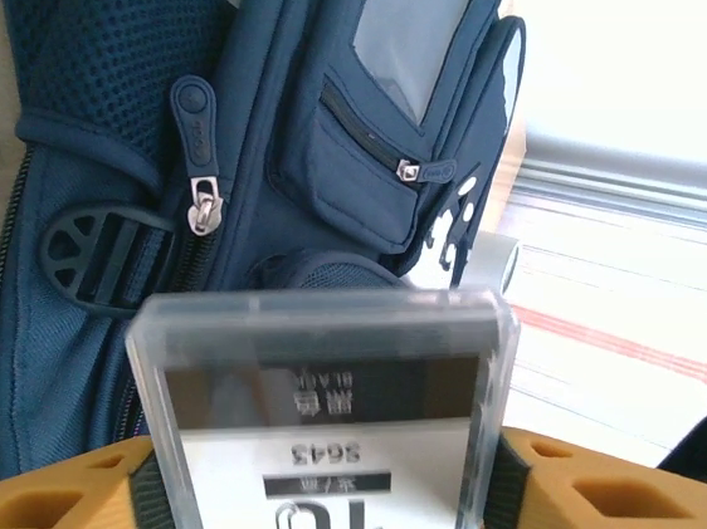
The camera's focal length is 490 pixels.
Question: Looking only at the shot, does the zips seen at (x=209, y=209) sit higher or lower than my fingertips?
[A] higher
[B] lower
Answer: [A]

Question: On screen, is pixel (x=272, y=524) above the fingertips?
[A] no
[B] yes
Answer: [A]

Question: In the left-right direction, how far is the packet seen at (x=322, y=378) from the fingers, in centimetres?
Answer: 0.1 centimeters to the left

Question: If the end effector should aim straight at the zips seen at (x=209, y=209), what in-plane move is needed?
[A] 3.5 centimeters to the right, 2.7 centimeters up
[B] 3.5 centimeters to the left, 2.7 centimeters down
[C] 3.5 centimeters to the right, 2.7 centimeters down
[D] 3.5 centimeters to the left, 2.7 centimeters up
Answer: [D]

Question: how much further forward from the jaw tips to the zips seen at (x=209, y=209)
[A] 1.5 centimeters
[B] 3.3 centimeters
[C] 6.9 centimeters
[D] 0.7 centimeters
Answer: [C]

